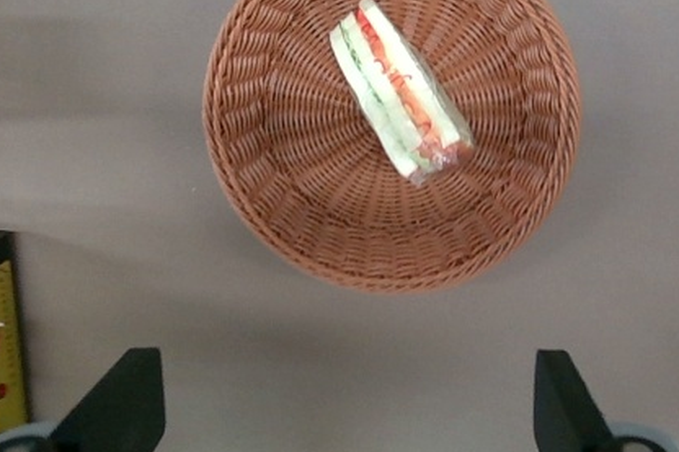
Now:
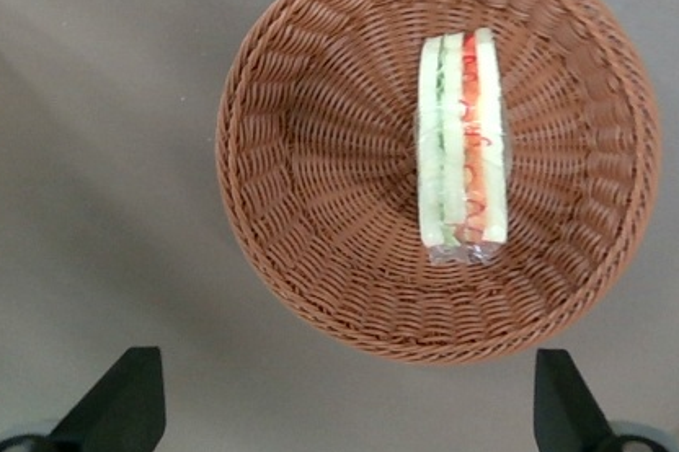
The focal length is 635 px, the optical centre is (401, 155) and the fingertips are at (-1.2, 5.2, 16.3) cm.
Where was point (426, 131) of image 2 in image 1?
[363, 96]
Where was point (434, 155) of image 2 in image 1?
[377, 109]
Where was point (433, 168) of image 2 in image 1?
[381, 119]
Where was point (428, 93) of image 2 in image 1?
[350, 70]
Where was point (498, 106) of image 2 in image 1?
[403, 47]
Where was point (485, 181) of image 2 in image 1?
[421, 105]
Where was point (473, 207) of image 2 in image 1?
[423, 129]
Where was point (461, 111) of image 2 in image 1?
[379, 67]
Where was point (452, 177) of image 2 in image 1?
[397, 116]
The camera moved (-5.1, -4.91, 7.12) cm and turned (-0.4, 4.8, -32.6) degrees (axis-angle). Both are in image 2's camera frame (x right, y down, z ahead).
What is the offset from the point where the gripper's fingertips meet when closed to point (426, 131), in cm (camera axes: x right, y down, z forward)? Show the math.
Match in image 1: (363, 96)
Lens distortion: small
With the camera's turn undone = (363, 96) rotated by (0.4, -4.8, 32.6) degrees = (351, 65)
Shift in x = 351 - 426 = -75 px
Pixels from centre = 351 - 401 = -50 px
Depth = (focal length * move right - pixels from centre * move ahead) / shift = (635 * (-5.1) - (-50) * 7.12) / (-75) = (-3238.5 - (-356)) / (-75) = -2882.5 / (-75) = 38.4 cm
Right of the camera = (x - centre x) * depth / focal length = (426 - 401) * 38.4 / 635 = 1.5 cm
Down from the camera = (y - centre y) * depth / focal length = (131 - 155) * 38.4 / 635 = -1.5 cm
From the fingertips = (right, down, depth) - fingertips = (1.5, -1.5, 38.4) - (-1.2, 5.2, 16.3) = (2.7, -6.7, 22.1) cm
Would the fingertips close on that exact spot? no
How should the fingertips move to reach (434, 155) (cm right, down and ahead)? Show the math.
Match in image 1: (377, 109)
Lens distortion: small
With the camera's turn undone = (377, 109) rotated by (0.4, -4.8, 32.6) degrees = (356, 84)
Shift in x = 356 - 434 = -78 px
Pixels from centre = 356 - 401 = -45 px
Depth = (focal length * move right - pixels from centre * move ahead) / shift = (635 * (-5.1) - (-45) * 7.12) / (-78) = (-3238.5 - (-320.4)) / (-78) = -2918.1 / (-78) = 37.4 cm
Right of the camera = (x - centre x) * depth / focal length = (434 - 401) * 37.4 / 635 = 1.9 cm
Down from the camera = (y - centre y) * depth / focal length = (155 - 155) * 37.4 / 635 = 0.0 cm
From the fingertips = (right, down, depth) - fingertips = (1.9, 0.0, 37.4) - (-1.2, 5.2, 16.3) = (3.1, -5.2, 21.1) cm
Would the fingertips close on that exact spot? no
